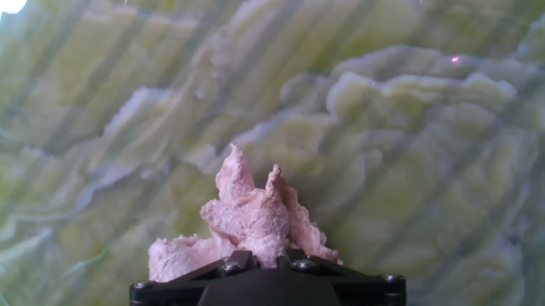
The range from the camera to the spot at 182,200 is 29 centimetres.
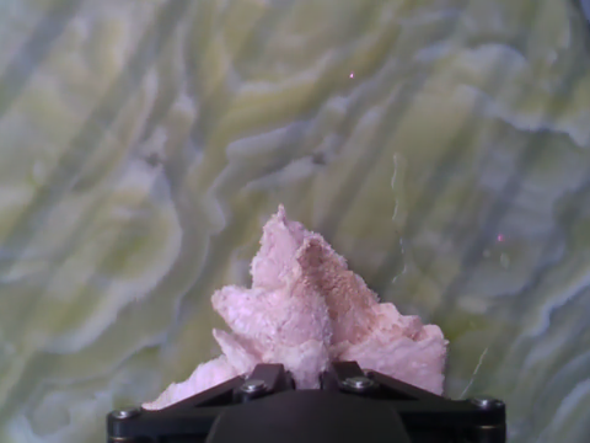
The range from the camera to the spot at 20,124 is 25 centimetres.
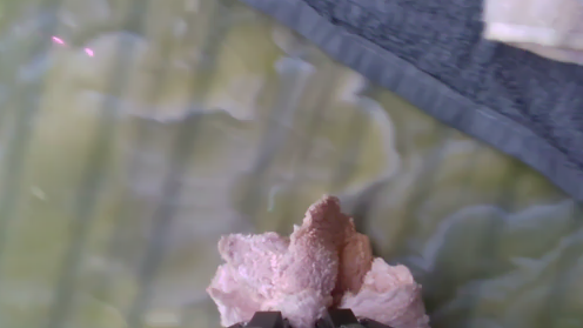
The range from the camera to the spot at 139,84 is 26 centimetres.
